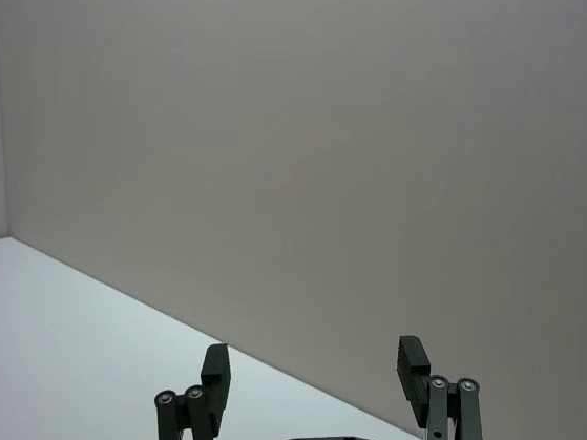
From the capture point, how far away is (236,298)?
0.537 m

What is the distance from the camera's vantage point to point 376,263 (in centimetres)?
43.3

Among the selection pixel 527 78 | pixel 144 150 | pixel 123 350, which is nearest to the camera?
pixel 527 78

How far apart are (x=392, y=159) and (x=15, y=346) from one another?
1.542 feet

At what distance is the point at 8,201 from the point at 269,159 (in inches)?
20.71

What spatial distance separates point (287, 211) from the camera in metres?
0.475

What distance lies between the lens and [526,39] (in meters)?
0.329

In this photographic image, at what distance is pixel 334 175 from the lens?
17.21 inches

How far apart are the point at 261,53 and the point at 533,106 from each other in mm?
270

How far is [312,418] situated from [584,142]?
372mm

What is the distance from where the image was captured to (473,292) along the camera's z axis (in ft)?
1.275

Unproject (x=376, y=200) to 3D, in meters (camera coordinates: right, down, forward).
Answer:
(0.084, -0.020, 0.419)

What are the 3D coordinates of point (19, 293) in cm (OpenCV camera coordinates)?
(-37.6, 10.1, 56.8)

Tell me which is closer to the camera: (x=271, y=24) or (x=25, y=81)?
(x=271, y=24)

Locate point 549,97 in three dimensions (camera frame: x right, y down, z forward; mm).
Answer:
(206, -99, 328)

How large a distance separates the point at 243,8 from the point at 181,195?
0.234m

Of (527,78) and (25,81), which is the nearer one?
(527,78)

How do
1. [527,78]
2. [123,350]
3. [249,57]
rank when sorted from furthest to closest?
[123,350]
[249,57]
[527,78]

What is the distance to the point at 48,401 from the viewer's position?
1.342 ft

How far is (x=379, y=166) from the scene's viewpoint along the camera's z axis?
0.411 m

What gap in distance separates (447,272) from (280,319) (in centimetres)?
21.4

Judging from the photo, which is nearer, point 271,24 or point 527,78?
point 527,78

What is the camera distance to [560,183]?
0.336 metres
